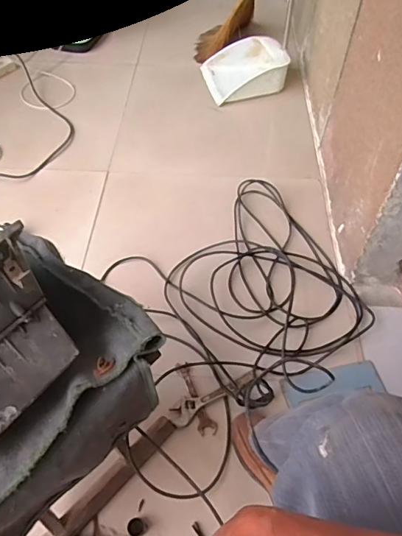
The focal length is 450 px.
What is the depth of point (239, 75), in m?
1.429
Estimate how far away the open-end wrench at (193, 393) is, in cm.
85.6
